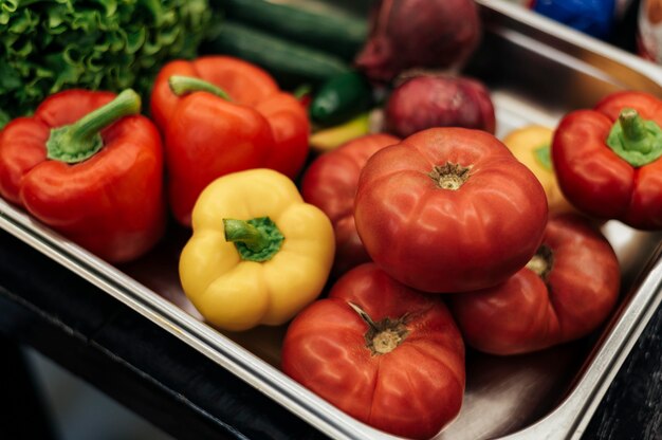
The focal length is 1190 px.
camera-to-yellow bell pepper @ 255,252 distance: 658 mm.
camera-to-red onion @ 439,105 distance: 718 mm.
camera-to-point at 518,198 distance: 600 mm.
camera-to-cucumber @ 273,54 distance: 824 mm.
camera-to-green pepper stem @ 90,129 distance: 673 mm.
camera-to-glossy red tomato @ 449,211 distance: 595 mm.
